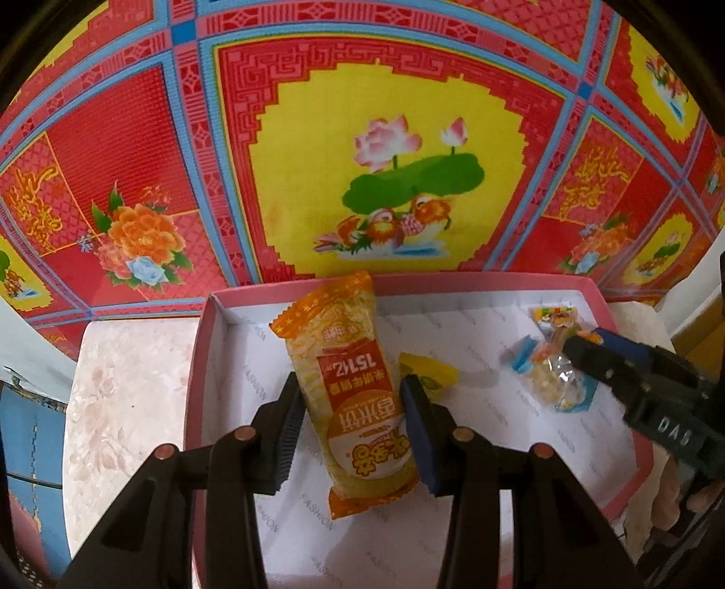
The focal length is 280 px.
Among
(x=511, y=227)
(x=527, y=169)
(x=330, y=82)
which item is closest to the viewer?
(x=330, y=82)

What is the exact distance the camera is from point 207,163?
0.083m

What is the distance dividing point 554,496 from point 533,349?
12.7 cm

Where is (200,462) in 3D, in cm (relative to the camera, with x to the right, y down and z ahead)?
(-4.5, 4.6, 6.5)

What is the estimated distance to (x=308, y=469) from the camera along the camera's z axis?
0.387 feet

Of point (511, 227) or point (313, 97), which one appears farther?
point (511, 227)

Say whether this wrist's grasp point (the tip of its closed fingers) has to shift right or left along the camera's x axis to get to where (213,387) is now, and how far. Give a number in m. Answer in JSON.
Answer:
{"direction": "left", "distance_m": 0.070}

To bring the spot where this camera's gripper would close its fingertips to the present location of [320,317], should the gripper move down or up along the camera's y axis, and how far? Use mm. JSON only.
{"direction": "up", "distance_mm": 31}

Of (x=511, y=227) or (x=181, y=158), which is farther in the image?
(x=511, y=227)

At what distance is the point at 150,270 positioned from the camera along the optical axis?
123mm

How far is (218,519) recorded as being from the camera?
0.143ft

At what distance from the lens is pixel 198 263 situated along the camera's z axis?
0.125 meters

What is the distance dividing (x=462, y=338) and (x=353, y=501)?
115 mm

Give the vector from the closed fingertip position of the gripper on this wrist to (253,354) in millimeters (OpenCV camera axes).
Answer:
(-55, -9, 18)

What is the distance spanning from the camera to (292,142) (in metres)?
0.083

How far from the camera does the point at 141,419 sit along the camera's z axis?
12.0 cm

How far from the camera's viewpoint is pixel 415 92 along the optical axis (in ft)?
0.229

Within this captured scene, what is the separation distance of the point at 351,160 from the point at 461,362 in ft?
0.412

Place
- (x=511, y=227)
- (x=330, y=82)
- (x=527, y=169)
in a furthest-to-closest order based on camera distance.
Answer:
(x=511, y=227) > (x=527, y=169) > (x=330, y=82)

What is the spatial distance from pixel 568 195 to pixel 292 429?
17.2cm

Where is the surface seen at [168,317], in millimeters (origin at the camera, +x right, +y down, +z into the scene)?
(-125, 6, 160)

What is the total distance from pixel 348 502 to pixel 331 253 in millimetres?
115

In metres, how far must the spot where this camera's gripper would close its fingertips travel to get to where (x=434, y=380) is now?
0.043

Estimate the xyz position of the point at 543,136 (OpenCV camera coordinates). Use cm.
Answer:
(8.1, -7.3, 7.9)

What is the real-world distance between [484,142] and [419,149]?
0.028 m

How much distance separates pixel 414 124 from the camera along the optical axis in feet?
0.264
